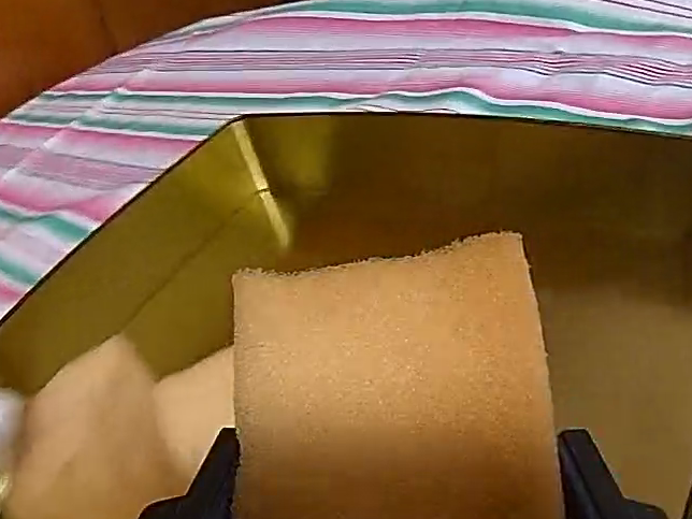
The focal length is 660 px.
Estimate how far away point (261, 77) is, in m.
0.529
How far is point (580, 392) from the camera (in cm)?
22.4
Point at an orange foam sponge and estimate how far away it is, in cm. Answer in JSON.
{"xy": [400, 507], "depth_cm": 9.8}
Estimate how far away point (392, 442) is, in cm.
10.3
